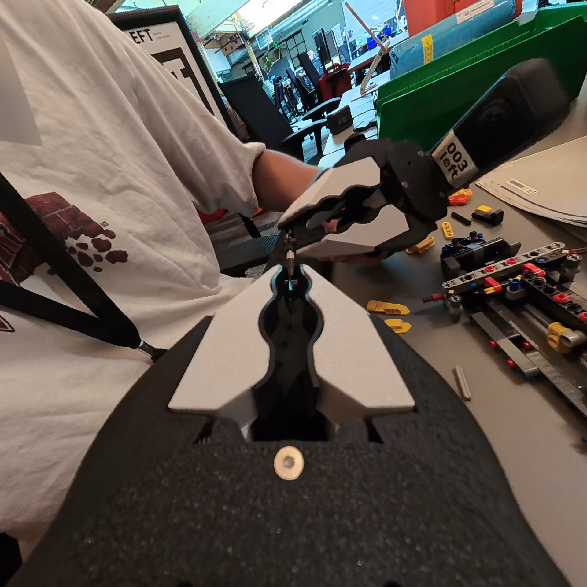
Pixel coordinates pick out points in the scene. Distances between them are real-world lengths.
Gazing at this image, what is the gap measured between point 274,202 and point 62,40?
0.259 meters

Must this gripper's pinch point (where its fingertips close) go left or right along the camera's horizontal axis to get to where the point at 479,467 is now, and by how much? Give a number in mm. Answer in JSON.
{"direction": "right", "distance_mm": 40}

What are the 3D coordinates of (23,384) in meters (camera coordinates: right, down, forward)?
(-0.176, 0.059, 0.160)

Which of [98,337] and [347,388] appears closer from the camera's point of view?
[347,388]

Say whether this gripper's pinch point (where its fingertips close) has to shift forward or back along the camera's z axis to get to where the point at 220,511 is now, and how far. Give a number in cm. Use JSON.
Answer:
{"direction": "back", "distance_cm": 10.9}

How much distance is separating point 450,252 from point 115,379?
31.6 cm

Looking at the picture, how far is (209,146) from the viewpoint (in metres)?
0.333

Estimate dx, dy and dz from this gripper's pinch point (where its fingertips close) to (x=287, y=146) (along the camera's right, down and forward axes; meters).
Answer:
(-0.027, -0.682, 1.016)

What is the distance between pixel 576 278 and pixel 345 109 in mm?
852

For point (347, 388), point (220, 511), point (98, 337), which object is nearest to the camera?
point (220, 511)

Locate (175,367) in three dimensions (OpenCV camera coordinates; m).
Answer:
(-0.035, 0.022, 0.074)

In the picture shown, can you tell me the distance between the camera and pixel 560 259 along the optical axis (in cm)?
18.0

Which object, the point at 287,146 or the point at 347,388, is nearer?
the point at 347,388

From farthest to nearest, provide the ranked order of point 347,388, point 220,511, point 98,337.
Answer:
point 98,337 → point 347,388 → point 220,511

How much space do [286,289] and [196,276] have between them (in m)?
0.205

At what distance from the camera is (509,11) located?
796 mm

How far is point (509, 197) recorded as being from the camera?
11.03 inches

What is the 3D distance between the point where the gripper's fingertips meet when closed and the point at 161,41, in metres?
0.782

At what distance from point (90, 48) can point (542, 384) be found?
0.460m

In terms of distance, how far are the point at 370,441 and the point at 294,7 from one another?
7120mm

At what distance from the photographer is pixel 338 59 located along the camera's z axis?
121.46 inches

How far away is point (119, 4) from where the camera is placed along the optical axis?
407.2 centimetres

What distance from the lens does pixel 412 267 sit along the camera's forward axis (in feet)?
0.880

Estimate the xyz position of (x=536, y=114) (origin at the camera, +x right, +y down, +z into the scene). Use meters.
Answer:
(0.138, -0.102, 0.140)

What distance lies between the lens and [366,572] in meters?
0.037

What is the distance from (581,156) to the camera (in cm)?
27.9

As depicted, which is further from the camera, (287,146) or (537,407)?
(287,146)
